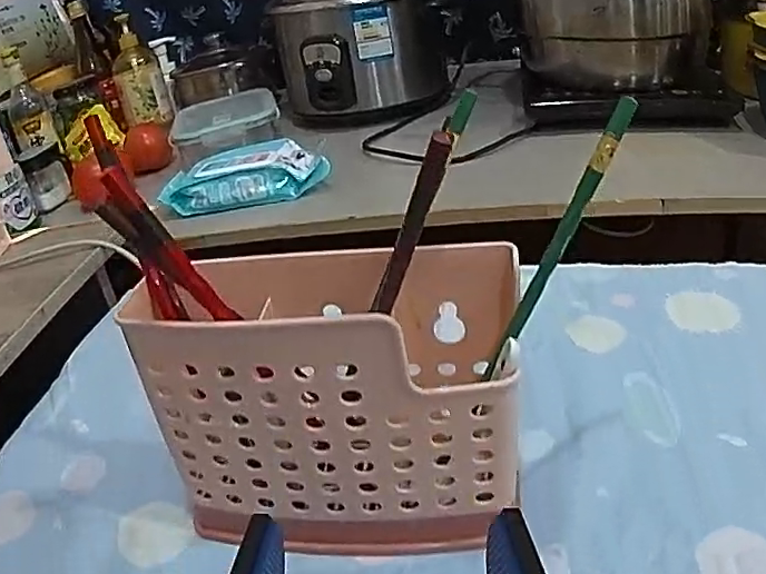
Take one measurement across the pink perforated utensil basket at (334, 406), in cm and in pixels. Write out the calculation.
Physical size ≈ 15.8 cm
Edges: (315, 254), (333, 552)
Size in the image = √((333 − 315)² + (552 − 254)²) = 299 px
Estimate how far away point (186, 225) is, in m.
0.751
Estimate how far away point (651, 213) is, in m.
0.626
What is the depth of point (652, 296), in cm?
52.5
